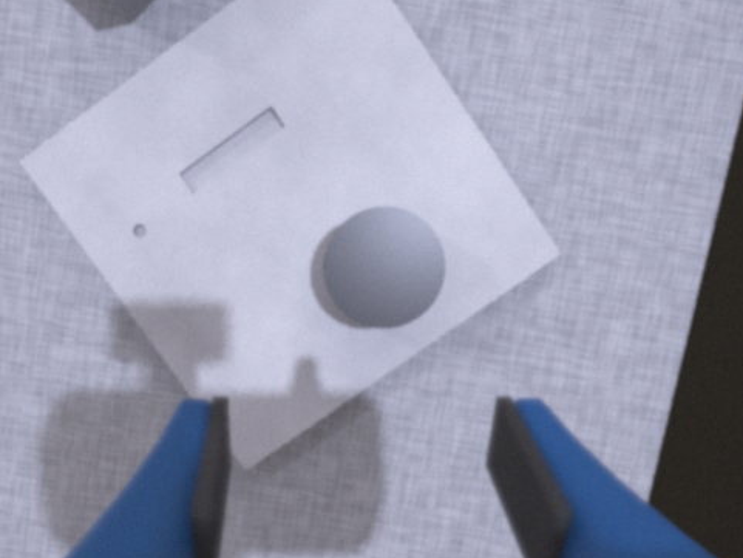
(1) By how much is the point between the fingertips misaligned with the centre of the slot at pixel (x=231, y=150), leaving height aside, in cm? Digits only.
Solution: 8.1
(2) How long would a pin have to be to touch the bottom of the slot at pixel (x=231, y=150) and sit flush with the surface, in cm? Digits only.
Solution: 0.5
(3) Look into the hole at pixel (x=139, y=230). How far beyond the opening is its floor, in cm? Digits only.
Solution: 0.5
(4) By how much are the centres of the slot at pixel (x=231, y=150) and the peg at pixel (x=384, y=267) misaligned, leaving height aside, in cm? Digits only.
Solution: 7.7
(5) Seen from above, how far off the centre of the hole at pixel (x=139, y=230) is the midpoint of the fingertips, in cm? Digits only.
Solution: 8.9
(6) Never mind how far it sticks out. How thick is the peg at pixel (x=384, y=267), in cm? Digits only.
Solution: 4.6
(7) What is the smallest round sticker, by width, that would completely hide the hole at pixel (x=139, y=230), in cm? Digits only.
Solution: 0.6
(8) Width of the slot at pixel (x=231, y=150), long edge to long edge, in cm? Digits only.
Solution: 1.0
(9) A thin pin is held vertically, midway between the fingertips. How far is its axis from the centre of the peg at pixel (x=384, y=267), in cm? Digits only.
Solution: 2.8
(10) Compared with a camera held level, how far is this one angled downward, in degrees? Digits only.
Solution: 85
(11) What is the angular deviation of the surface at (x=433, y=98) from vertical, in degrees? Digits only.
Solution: 90
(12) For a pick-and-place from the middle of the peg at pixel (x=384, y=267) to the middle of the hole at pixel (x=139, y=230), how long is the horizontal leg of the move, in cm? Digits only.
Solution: 10.0
